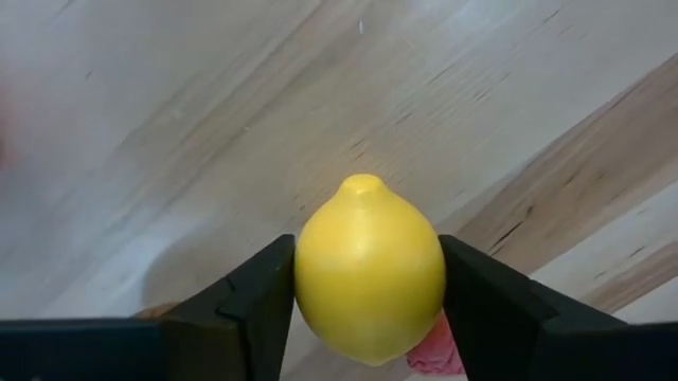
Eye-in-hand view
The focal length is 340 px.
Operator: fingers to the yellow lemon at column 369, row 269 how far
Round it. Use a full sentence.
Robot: The separation between the fingertips and the yellow lemon at column 369, row 269 measures 3cm.
